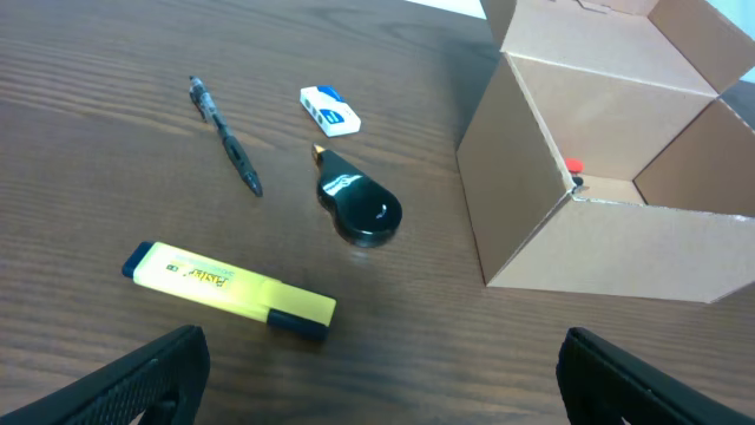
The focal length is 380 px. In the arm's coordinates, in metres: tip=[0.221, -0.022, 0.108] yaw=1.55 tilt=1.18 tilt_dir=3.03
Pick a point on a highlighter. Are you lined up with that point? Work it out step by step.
Highlighter: at (224, 286)
Going straight down, the gripper lands: below the picture
Gap right in the picture ≈ -0.062 m
Gap up in the picture ≈ 0.068 m
Picture right, in the arm's axes = (cos(yaw), sin(yaw)) = (cos(1.55), sin(1.55)) = (0.021, 1.000)
Picture up, in the arm's axes = (-sin(yaw), cos(yaw)) = (-1.000, 0.021)
Move = gap right * picture right + gap up * picture up = -0.062 * (0.021, 1.000) + 0.068 * (-1.000, 0.021) = (-0.069, -0.061) m
New position = tip + move = (0.221, -0.022) + (-0.069, -0.061) = (0.152, -0.083) m
Distance to move = sqrt((-0.069)^2 + (-0.061)^2) = 0.092 m
Lined up (within 0.02 m)? 0.092 >= 0.02, so no
